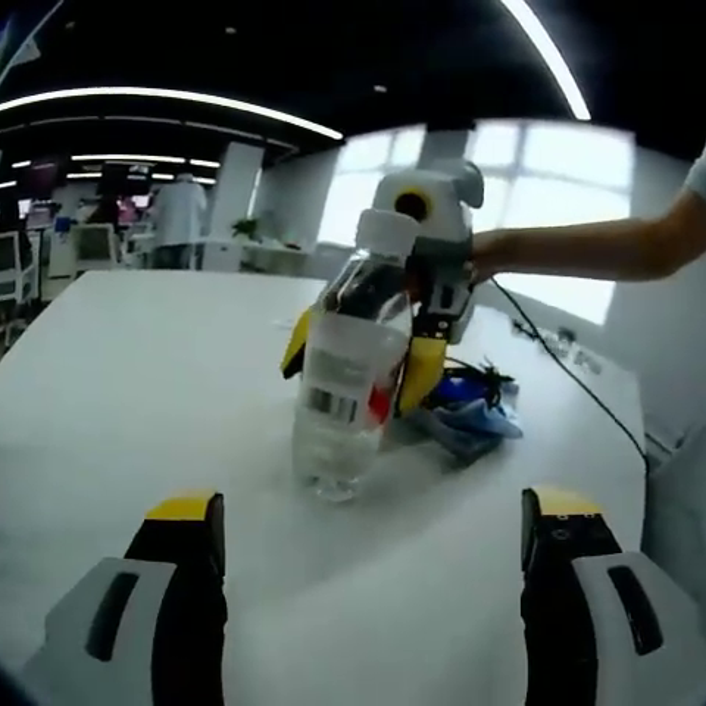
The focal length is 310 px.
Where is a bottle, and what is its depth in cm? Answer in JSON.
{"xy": [359, 316], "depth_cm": 15.0}
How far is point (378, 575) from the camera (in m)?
0.142
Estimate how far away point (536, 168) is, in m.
2.141
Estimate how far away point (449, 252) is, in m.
0.218
